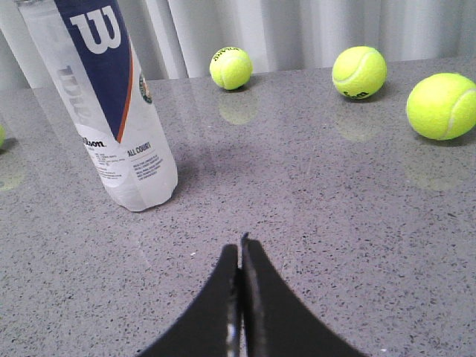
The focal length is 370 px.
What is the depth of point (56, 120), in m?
0.639
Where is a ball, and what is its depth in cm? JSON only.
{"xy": [442, 100], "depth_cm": 35.1}
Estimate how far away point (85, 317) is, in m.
0.279
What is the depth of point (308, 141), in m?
0.431
